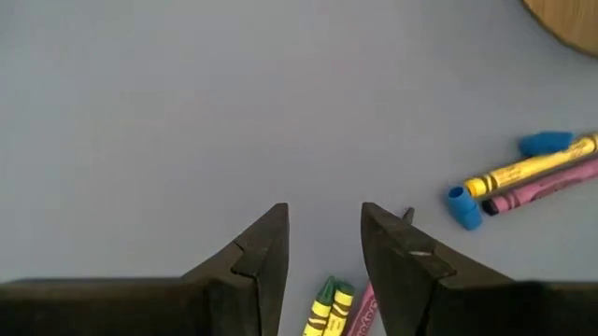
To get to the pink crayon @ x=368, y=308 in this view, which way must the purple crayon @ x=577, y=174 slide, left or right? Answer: left
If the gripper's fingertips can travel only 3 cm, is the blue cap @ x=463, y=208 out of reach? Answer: Yes
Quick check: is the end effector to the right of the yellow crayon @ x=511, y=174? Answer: No
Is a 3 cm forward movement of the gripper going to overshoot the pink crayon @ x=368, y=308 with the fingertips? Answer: Yes
